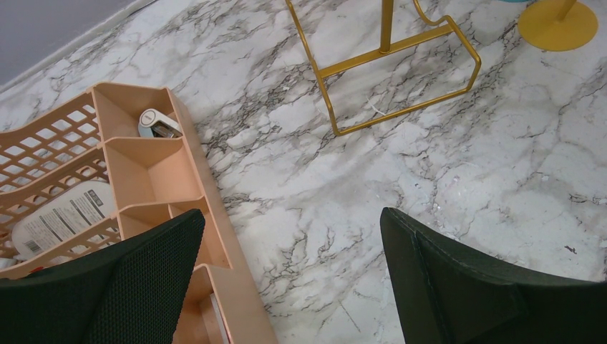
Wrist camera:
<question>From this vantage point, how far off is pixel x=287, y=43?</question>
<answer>The camera is 41.6 centimeters from pixel x=287, y=43.</answer>
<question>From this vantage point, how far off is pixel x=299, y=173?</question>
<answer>The camera is 34.1 centimeters from pixel x=299, y=173.</answer>
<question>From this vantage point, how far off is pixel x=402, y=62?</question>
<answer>The camera is 36.5 centimeters from pixel x=402, y=62.</answer>
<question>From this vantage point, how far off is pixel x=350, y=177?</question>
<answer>The camera is 32.6 centimeters from pixel x=350, y=177.</answer>
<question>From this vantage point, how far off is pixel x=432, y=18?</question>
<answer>The camera is 38.0 centimeters from pixel x=432, y=18.</answer>
